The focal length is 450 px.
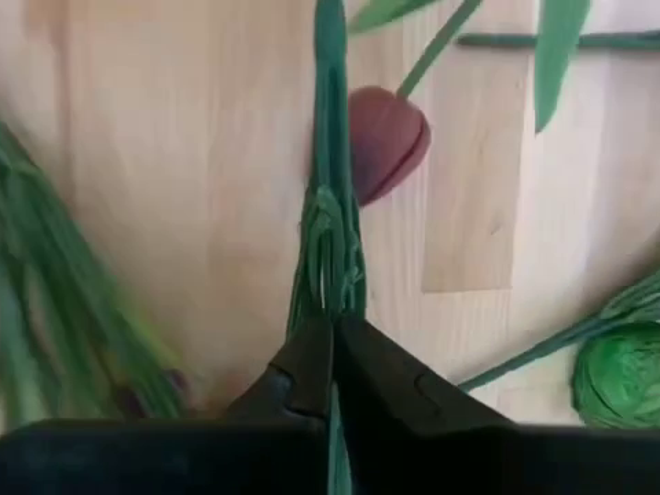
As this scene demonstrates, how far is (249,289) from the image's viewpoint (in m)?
0.173

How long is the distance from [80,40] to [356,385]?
0.471ft

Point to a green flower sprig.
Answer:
(332, 268)

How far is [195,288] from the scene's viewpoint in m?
0.166

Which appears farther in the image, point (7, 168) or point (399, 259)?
point (399, 259)

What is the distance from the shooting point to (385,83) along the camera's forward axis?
0.601 feet

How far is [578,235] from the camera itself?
0.751 ft

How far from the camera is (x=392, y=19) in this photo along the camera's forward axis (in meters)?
0.181

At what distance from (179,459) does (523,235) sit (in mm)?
211

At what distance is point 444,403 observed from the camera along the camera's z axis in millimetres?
64

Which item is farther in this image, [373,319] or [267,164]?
[373,319]

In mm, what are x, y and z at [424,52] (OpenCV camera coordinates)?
(39, -81, 188)

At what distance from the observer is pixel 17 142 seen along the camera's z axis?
13.8cm

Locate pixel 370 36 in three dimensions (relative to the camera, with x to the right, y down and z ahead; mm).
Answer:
(16, -84, 179)

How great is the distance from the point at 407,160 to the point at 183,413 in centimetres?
13.5

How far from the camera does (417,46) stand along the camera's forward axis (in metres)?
0.186

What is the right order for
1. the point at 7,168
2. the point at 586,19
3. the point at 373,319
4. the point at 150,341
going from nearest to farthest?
the point at 7,168
the point at 150,341
the point at 373,319
the point at 586,19

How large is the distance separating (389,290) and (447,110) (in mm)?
81
